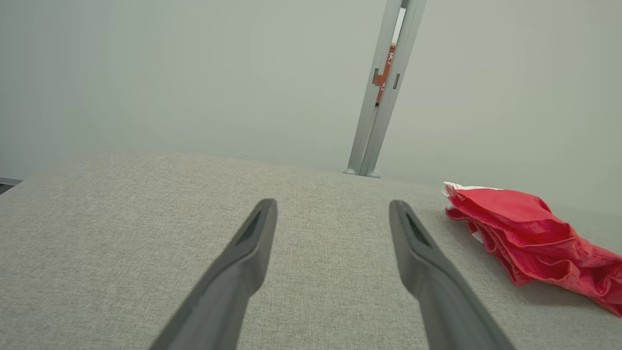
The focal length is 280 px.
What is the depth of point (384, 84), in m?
0.674
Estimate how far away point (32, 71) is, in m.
0.608
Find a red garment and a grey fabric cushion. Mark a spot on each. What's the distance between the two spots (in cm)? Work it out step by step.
Red garment: pixel (544, 254), depth ≈ 25.8 cm
Grey fabric cushion: pixel (85, 252), depth ≈ 23.3 cm
Offset across the image ≈ 41.0 cm
Depth offset = 25.8 − 23.3 = 2.5 cm
Distance = √(offset across the image² + depth offset²) = √(41.0² + 2.5²) = 41.1 cm
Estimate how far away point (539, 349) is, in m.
0.226
